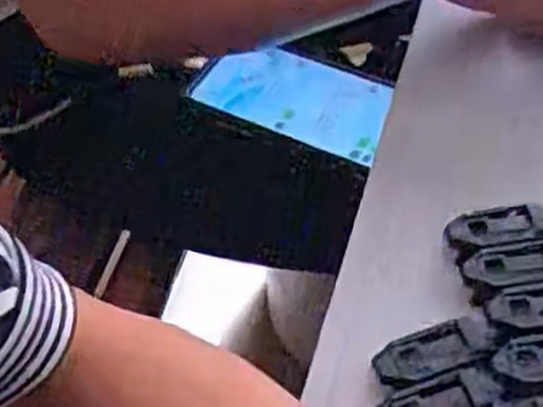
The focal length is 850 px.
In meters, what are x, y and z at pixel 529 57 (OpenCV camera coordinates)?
(0.149, -0.084, 0.485)

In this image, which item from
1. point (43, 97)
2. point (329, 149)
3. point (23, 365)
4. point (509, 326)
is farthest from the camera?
point (43, 97)

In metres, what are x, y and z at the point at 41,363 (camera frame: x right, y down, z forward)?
(-0.072, 0.050, 0.270)

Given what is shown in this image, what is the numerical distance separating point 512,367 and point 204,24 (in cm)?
33.6

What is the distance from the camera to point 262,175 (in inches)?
24.38

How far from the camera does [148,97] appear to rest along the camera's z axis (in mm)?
641

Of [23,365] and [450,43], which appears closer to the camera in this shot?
[23,365]

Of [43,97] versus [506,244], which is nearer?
[506,244]

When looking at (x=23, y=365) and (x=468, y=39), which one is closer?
(x=23, y=365)

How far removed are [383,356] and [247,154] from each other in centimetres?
28.7

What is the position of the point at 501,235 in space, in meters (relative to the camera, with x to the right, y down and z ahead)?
(0.105, 0.015, 0.386)

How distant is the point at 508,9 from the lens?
0.47m

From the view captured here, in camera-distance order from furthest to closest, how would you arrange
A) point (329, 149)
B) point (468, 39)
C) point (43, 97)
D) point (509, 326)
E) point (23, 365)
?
1. point (43, 97)
2. point (329, 149)
3. point (468, 39)
4. point (509, 326)
5. point (23, 365)

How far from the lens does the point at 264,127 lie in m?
0.58

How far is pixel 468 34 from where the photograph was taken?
487mm

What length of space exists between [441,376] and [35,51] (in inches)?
17.25

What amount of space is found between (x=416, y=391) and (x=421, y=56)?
0.23 meters

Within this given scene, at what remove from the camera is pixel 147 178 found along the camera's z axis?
2.206ft

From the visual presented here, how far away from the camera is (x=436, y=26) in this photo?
0.49m

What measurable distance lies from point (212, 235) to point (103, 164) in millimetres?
106

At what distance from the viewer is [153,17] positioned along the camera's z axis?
0.59m

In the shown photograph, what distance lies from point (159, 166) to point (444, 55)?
0.844 feet

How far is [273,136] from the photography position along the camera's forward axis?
0.59 m
